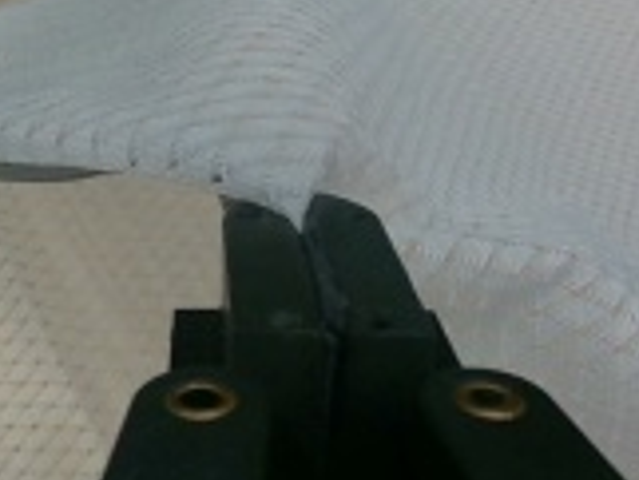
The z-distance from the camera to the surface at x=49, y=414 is 24 centimetres.
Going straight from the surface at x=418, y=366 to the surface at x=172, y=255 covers 19 centimetres.
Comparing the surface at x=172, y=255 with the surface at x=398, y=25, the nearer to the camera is the surface at x=172, y=255.
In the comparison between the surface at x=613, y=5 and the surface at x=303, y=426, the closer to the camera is the surface at x=303, y=426.
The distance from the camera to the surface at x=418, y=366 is 8 centimetres.
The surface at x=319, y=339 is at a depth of 8 centimetres.
